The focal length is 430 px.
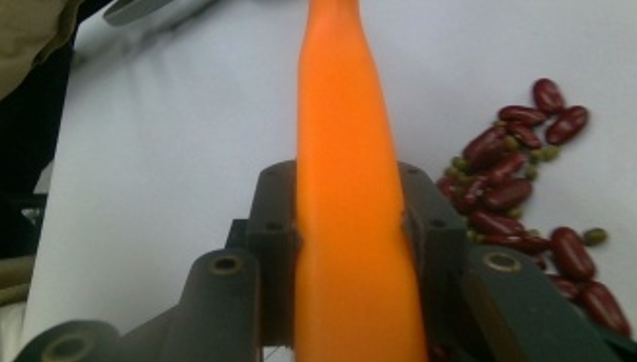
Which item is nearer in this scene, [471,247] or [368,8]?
[471,247]

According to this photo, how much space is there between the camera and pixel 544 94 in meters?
0.147

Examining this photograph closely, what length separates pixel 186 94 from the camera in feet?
0.860

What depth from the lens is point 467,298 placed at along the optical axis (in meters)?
0.069

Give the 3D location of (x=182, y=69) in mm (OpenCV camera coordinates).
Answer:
(-93, -76, 284)

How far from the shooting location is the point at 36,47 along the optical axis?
329mm

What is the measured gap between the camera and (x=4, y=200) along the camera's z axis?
19.68 inches

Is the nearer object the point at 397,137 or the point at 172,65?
the point at 397,137

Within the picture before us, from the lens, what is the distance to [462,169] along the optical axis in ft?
0.477

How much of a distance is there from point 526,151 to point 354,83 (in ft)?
0.255

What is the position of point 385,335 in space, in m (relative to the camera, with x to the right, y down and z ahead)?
(0.011, 0.025, 0.071)

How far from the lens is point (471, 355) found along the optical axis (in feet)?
0.218

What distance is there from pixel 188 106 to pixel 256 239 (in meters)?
0.197

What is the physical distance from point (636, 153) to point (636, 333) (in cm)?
5.3

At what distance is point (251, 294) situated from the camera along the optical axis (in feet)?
0.208

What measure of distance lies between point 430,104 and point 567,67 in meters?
0.048

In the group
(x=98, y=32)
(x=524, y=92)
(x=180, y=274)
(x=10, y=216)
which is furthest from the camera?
(x=10, y=216)

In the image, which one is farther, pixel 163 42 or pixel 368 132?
pixel 163 42

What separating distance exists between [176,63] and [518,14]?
217mm

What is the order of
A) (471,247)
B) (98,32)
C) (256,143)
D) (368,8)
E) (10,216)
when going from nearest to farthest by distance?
(471,247) → (256,143) → (368,8) → (98,32) → (10,216)

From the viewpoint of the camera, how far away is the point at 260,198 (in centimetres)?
9.0

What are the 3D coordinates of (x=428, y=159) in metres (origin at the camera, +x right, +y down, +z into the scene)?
(0.040, -0.008, 0.156)

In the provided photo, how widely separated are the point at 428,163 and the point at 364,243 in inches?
3.29
